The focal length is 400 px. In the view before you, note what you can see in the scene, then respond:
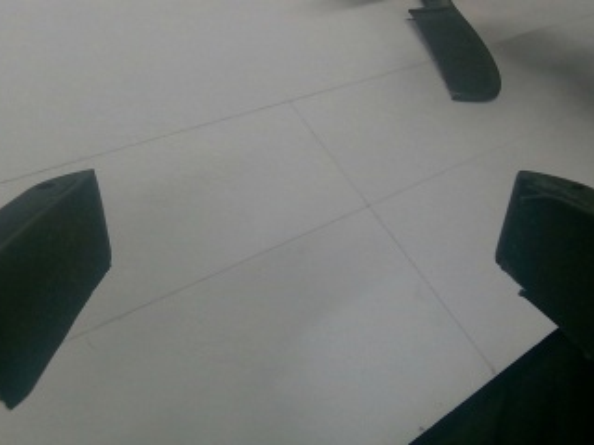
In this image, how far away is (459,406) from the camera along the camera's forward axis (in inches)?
7.31

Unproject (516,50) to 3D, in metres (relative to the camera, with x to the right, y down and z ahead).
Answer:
(0.193, -0.151, 0.362)

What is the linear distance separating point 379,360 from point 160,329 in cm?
10.1

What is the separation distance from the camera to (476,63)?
333 millimetres

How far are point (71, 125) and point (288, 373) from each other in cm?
17.9

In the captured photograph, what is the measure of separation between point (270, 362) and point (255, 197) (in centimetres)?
8.9

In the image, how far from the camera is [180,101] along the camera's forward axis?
9.79 inches

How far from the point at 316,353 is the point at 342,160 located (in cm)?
12.1

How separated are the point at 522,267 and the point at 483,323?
0.142 m

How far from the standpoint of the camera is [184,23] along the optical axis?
29.1cm

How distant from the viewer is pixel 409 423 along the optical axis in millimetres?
177

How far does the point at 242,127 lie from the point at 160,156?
5.4 cm

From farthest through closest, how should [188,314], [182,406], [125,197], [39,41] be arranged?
1. [39,41]
2. [125,197]
3. [188,314]
4. [182,406]

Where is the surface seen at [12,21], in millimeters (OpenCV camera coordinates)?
(-189, -133, 253)

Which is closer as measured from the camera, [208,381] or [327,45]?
[208,381]

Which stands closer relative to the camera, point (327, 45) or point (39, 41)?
point (39, 41)

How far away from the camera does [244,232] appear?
0.686ft

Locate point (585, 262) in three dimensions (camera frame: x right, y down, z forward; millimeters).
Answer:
(51, 7, 73)

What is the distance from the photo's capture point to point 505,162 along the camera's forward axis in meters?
0.283

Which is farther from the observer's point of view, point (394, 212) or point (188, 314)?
point (394, 212)

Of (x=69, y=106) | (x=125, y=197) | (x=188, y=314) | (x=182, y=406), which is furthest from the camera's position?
(x=69, y=106)

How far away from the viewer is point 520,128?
306 millimetres

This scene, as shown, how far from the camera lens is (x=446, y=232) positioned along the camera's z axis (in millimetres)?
239
